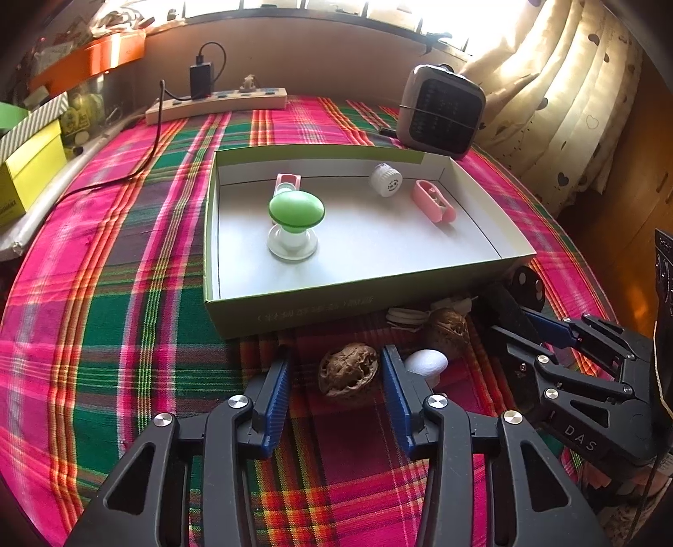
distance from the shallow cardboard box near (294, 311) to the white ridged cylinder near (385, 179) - 14.5 centimeters
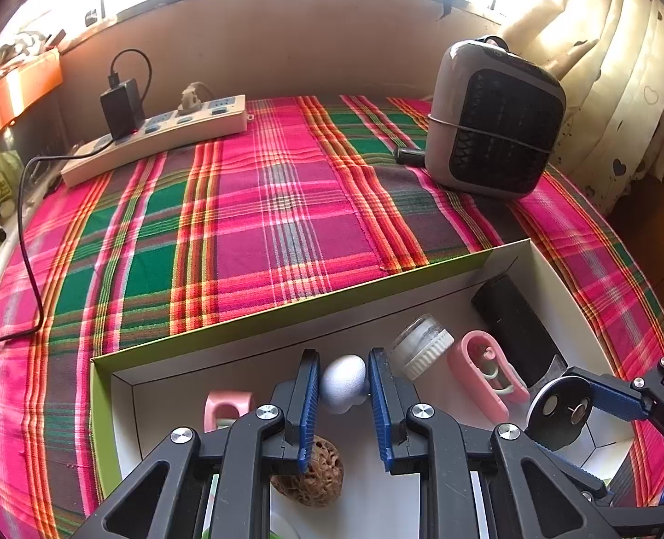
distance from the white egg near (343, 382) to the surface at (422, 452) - 4.6 centimeters
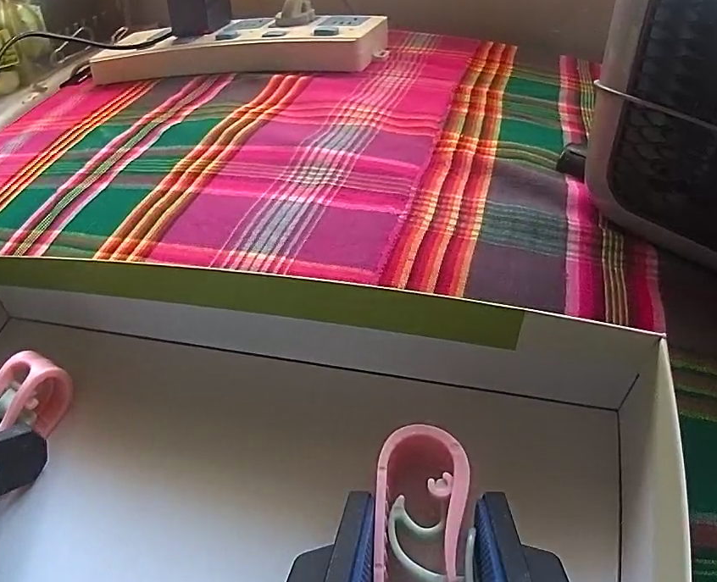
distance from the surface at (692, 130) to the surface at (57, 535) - 24.6 centimeters
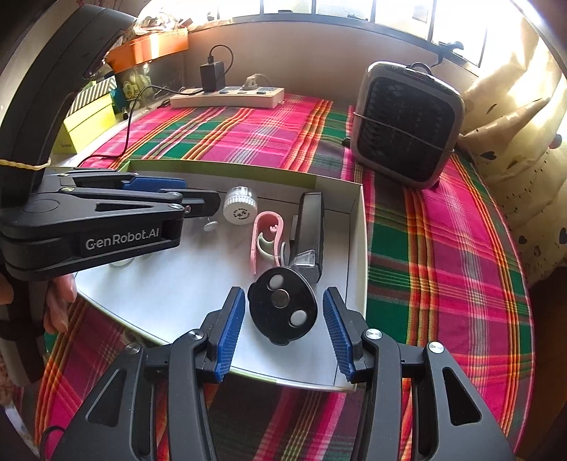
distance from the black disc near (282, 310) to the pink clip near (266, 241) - 5.4 centimeters
